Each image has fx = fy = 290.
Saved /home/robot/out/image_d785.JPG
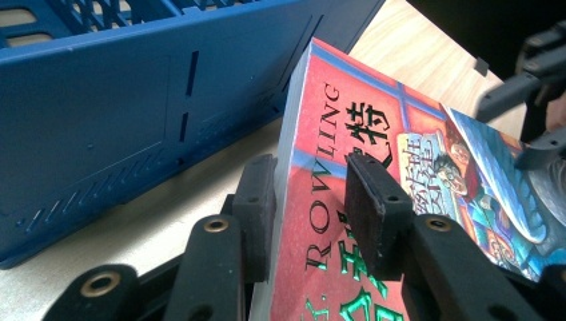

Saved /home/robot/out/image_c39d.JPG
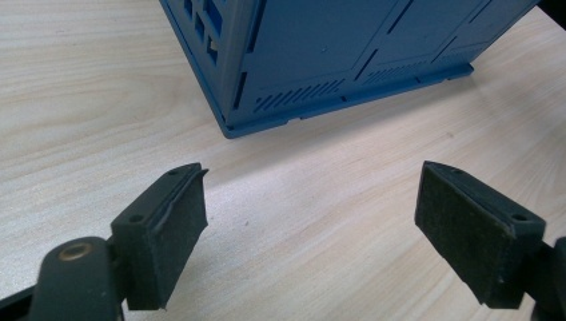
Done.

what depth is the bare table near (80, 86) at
14.5 cm
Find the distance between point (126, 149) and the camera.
13.7 cm
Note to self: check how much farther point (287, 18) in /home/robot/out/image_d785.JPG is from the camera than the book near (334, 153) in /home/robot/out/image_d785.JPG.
2.8 cm
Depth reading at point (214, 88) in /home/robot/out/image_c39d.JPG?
15.4 cm
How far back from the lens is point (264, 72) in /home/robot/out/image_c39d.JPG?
12.9 cm
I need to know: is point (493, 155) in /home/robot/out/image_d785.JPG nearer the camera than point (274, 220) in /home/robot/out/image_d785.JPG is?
No
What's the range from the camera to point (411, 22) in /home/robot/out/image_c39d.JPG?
15.3 cm
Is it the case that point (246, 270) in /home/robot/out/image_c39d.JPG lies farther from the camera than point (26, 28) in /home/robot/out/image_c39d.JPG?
No
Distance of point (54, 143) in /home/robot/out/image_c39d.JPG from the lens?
12.8 cm
